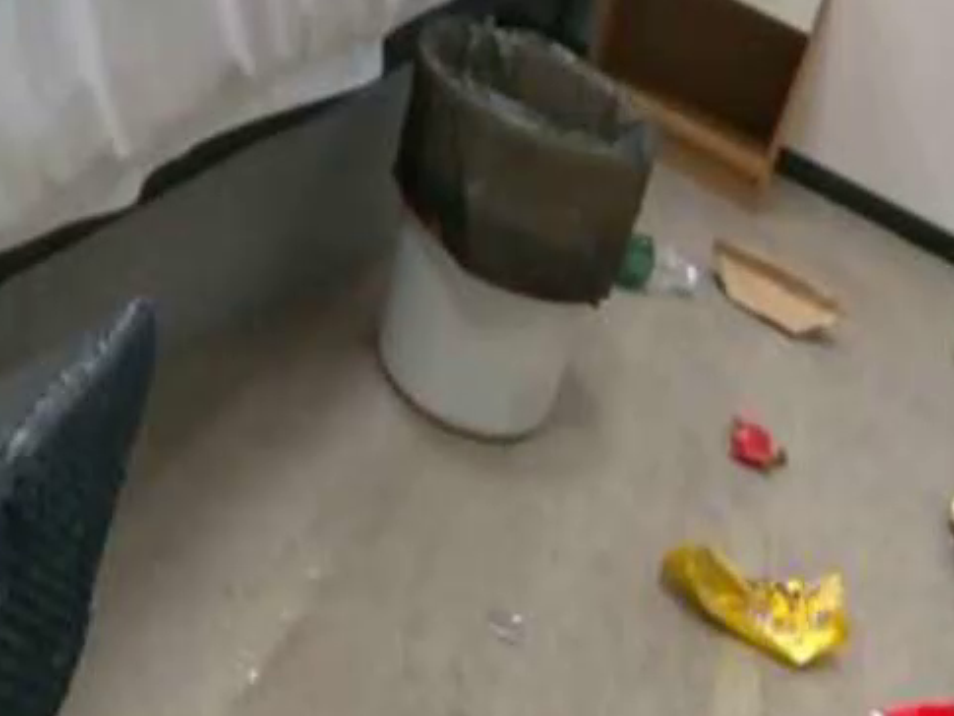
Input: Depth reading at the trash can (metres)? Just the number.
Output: 0.840
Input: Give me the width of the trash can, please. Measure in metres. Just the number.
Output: 0.207
